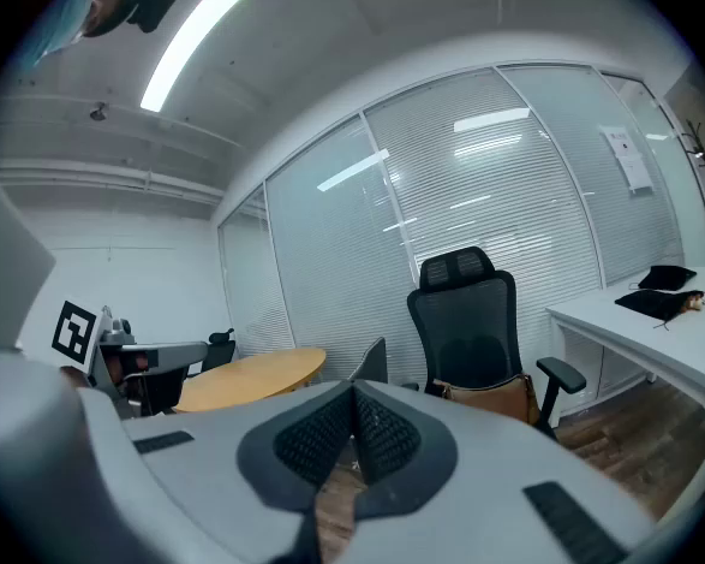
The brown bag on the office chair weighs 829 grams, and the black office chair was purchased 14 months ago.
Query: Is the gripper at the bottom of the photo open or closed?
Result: The gripper appears to be closed, with the tips of its two fingers meeting.
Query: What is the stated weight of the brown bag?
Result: 829 grams
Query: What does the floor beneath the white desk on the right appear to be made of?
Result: The floor appears to be made of wood or a wood-effect material.
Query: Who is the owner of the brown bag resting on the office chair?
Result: The owner of the brown bag cannot be determined from the photo.
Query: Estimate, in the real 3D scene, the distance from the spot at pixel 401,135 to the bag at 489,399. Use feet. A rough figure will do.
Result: 5 feet.
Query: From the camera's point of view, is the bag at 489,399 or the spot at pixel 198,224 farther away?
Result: The spot at pixel 198,224.
